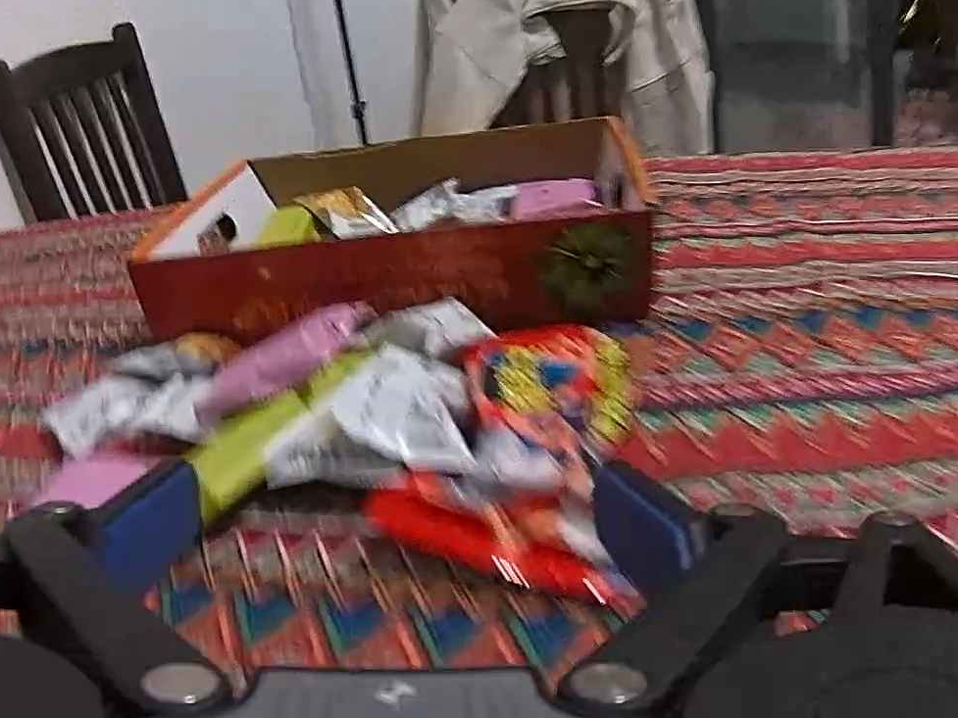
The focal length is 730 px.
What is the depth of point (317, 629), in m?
0.249
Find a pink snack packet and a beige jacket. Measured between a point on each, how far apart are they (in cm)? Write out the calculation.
Pink snack packet: at (278, 361), depth ≈ 34.3 cm
Beige jacket: at (485, 4), depth ≈ 124.9 cm
Gap in the image plane ≈ 60.6 cm
Depth gap = 124.9 − 34.3 = 90.6 cm
Total distance = √(gap in the image plane² + depth gap²) = √(60.6² + 90.6²) = 109.0 cm
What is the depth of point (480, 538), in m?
0.257
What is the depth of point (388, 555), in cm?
28.0
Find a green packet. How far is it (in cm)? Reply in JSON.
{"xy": [229, 463], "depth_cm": 30.6}
